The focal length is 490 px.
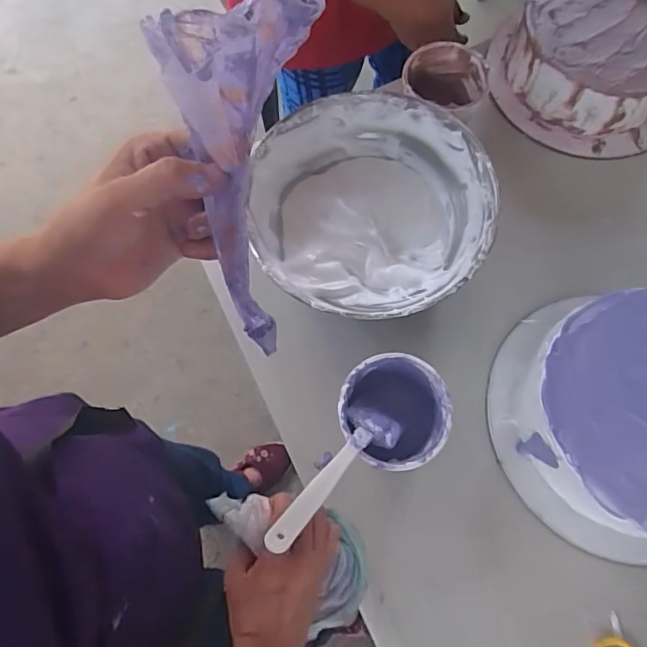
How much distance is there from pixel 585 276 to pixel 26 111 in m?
1.639

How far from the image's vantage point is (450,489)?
525 mm

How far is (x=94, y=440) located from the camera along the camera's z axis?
44.3 centimetres

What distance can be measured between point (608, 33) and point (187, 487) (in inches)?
26.53

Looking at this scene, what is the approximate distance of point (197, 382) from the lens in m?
1.228

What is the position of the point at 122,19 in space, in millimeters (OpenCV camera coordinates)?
(-642, -975, 1511)

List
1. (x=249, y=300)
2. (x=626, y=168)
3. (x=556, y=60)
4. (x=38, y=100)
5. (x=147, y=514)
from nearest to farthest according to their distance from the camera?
(x=249, y=300)
(x=147, y=514)
(x=556, y=60)
(x=626, y=168)
(x=38, y=100)

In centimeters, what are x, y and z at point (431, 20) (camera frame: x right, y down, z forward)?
(13.0, -36.6, 56.3)

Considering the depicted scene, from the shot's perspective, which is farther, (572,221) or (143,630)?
(572,221)

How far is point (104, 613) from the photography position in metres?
0.320

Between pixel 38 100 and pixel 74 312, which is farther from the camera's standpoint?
pixel 38 100

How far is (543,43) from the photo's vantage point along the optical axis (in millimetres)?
500

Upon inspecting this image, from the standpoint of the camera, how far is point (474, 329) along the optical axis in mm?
572

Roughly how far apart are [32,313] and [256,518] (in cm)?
21.3

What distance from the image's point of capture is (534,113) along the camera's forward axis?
0.561 metres

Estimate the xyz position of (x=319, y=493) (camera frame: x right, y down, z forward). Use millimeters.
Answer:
(-3, 115, 353)

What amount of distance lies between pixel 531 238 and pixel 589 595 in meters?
0.346

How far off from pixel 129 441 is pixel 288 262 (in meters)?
0.234

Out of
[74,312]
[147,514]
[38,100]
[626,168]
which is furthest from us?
[38,100]

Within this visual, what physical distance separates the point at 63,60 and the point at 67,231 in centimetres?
161.6

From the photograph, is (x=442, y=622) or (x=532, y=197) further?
(x=532, y=197)

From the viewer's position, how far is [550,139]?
1.859 feet

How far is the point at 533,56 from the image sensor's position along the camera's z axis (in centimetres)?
51.4
